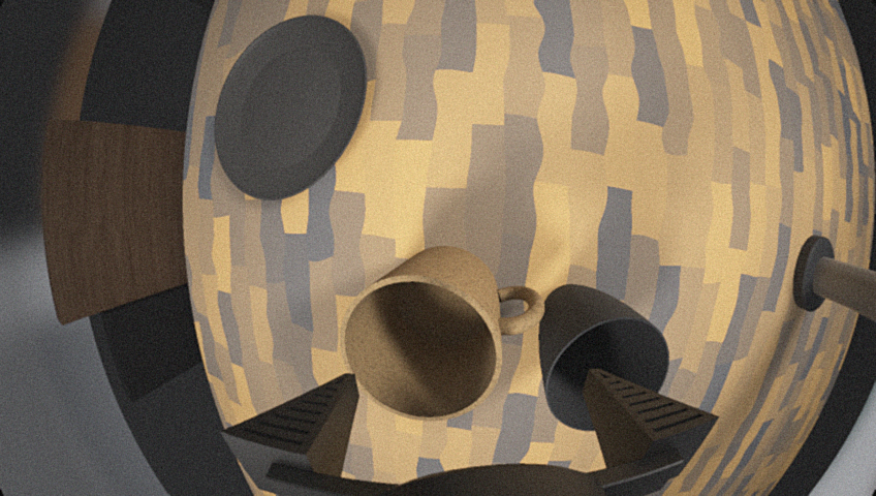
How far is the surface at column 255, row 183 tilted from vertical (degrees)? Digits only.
66
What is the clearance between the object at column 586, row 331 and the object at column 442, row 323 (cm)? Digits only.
0.6
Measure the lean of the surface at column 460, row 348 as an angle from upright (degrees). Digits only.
1
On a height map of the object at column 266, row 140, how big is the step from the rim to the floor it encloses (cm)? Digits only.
1.3
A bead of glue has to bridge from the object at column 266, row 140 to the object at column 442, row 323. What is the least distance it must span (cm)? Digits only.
9.7
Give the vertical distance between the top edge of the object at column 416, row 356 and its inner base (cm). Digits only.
9.8
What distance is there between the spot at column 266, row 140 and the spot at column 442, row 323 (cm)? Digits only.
24.0
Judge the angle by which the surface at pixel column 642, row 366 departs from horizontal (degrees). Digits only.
87
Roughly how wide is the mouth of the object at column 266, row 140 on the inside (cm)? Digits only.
18.0
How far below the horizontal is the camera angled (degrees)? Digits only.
77
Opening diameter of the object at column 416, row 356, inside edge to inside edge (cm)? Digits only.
8.3
